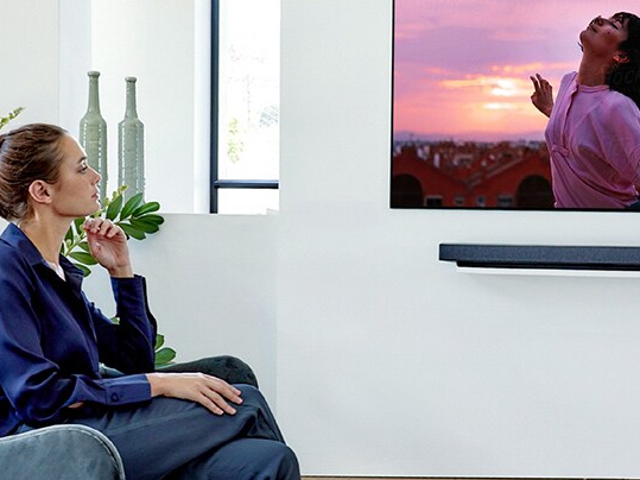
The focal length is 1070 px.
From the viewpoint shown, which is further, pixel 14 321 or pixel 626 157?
pixel 626 157

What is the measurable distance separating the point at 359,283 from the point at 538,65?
1021 mm

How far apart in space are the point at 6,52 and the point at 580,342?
7.95 ft

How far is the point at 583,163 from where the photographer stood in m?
3.83

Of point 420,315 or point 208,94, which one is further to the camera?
point 208,94

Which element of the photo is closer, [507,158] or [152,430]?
[152,430]

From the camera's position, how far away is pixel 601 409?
12.8 ft

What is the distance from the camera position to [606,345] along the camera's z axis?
3887mm

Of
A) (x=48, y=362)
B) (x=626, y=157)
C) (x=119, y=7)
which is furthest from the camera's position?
(x=119, y=7)

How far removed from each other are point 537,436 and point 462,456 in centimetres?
28

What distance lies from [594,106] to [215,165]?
2440mm

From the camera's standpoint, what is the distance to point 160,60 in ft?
18.0

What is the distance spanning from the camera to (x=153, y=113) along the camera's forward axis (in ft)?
18.1

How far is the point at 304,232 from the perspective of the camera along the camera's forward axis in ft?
13.0

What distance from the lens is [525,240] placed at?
387 cm

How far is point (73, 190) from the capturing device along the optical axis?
223cm

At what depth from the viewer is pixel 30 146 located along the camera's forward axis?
2.20m

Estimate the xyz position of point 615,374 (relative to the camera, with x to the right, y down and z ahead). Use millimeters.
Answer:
(1073, 489, 3889)

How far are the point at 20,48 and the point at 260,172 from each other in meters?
1.84

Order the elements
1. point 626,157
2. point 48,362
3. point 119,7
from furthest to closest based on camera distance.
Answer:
point 119,7 > point 626,157 > point 48,362

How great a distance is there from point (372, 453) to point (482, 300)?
27.6 inches

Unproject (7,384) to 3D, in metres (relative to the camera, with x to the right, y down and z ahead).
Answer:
(-0.58, 0.27, 1.97)

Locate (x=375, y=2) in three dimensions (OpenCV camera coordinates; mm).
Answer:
(203, -864, 3880)
